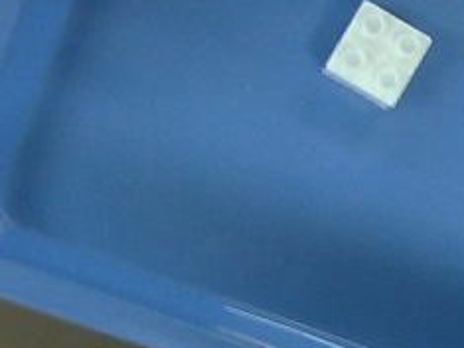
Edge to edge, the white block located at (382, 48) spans 3.4cm.
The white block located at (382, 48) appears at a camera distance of 38.4cm.
